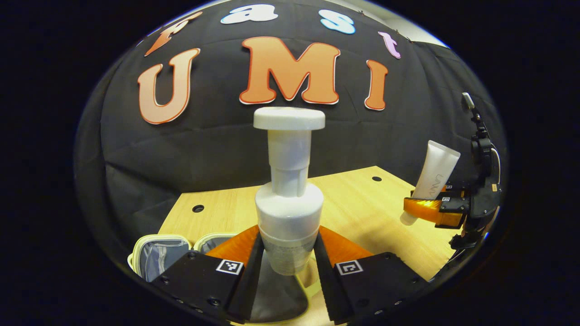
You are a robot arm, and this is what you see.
As seen in the photo, which lies farther from the camera: the table seen at <362, 213> or the pump bottle seen at <288, 204>?
Options: the table | the pump bottle
the table
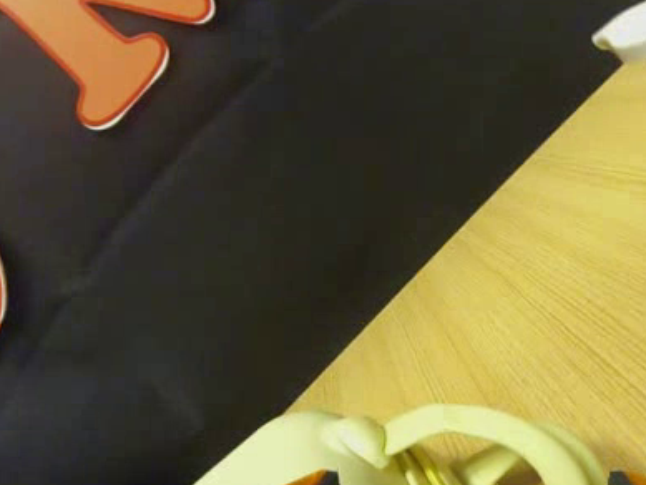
As seen in the photo, which lies farther from the camera: point <429, 256> or point <513, 248>?
Options: point <513, 248> | point <429, 256>
point <429, 256>
